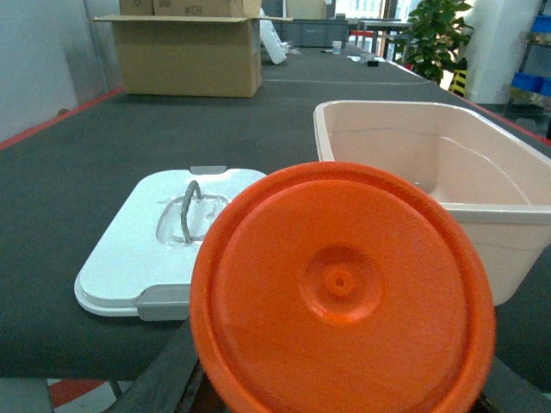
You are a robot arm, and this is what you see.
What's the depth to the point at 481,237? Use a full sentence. Judging by eye, the point at 481,237 is 297mm from the camera.
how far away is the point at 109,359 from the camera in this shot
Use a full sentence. The point at 109,359 sits 347mm from the camera.
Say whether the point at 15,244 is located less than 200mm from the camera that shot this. no
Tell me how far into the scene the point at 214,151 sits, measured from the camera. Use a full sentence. From the viewpoint of this photo, the point at 214,151 is 773mm away.
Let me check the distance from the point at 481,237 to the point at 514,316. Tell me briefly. Straight-line distance, the point at 481,237 to the point at 514,316: 138mm.
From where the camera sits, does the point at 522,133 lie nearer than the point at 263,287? no
